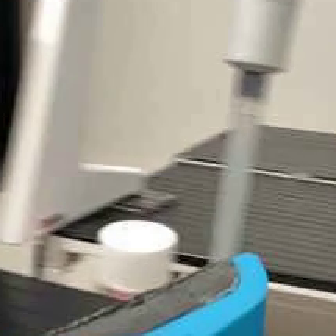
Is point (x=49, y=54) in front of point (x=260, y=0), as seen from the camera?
no
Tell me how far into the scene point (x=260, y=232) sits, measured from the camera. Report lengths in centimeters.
47.8
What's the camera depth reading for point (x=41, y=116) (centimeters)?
41.5
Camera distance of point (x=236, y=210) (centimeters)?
36.4
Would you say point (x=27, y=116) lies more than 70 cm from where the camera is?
no
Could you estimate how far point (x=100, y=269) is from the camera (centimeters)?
37.0
